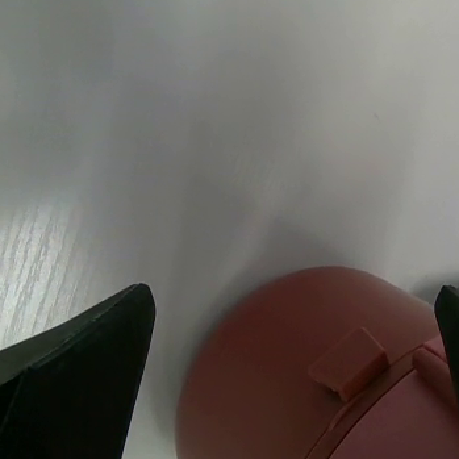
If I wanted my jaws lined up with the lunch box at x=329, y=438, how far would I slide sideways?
Right by 0.011m.
